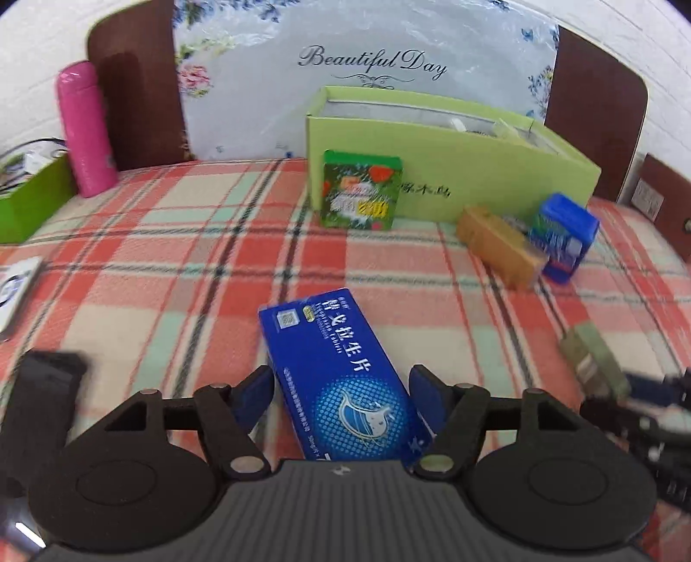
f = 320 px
**Question:** Quick check: how far is the green printed packet near (x=361, y=184) from the blue medicine box near (x=351, y=408) in cm? Roughly is fine.
**Answer:** About 17 centimetres, straight-line.

**Question:** For this image, determine the depth of the blue medicine box near (x=351, y=408). (Unit: cm) Roughly is fine.
**Answer:** Roughly 12 centimetres.

**Question:** Give me the width of the green printed packet near (x=361, y=184), please. (Unit: cm) Roughly is fine.
**Answer:** Close to 6 centimetres.

**Question:** Find the depth of the green printed packet near (x=361, y=184). (Unit: cm) Roughly is fine.
**Answer:** The camera is 23 centimetres from the green printed packet near (x=361, y=184).

